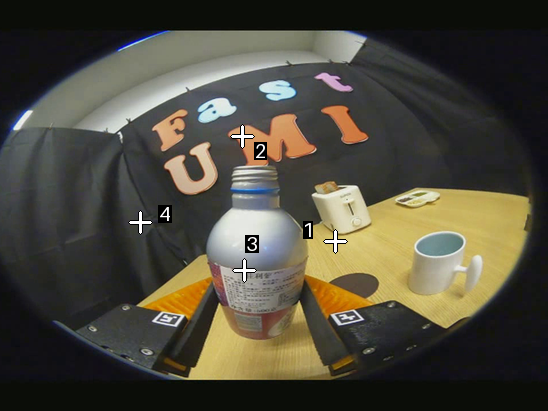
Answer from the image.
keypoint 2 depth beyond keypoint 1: 28.7 centimeters.
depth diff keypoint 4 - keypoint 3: 70.6 centimeters.
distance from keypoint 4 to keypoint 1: 92.0 centimeters.
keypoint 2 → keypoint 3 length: 79.2 centimeters.
